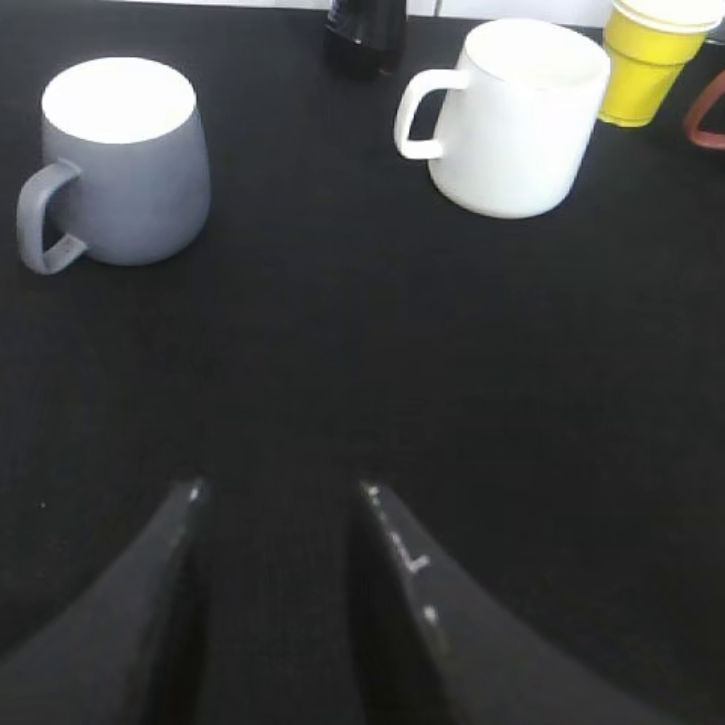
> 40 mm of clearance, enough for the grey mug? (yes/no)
no
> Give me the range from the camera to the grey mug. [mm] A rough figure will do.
363
